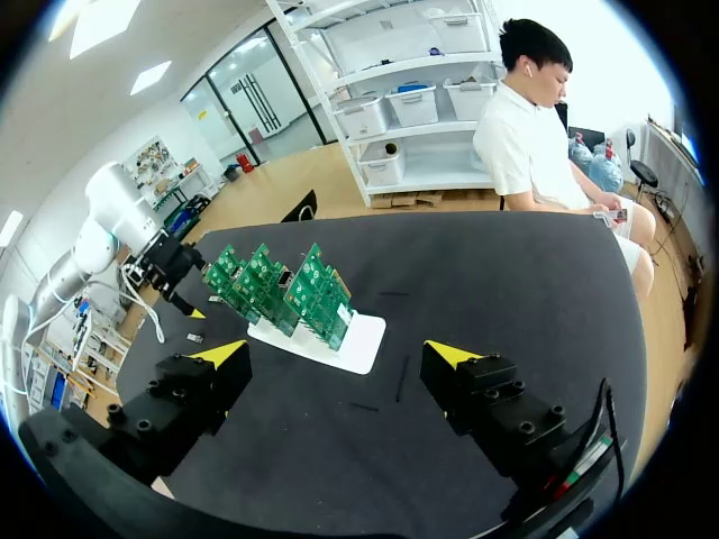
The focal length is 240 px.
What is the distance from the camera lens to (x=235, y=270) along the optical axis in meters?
0.307

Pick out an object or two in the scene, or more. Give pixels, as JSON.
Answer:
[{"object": "stand", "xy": [343, 347]}]

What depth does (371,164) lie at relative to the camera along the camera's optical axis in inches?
59.34

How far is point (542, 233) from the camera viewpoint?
28.3 centimetres

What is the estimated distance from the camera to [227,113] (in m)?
3.277

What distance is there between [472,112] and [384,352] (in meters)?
1.338

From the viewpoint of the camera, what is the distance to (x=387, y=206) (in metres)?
1.701

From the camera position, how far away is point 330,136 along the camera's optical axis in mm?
3178

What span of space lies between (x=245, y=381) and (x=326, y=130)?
3.646m

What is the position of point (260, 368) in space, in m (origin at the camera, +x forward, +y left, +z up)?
(0.319, 0.129, -0.163)

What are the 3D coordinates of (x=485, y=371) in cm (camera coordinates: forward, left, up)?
(6.3, -4.7, -3.7)

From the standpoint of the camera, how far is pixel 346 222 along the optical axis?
0.484m

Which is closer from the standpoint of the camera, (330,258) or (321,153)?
(330,258)

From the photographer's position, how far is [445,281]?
1.010ft

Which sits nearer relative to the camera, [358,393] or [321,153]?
[358,393]

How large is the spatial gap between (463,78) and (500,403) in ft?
6.017

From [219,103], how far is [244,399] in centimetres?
469.4
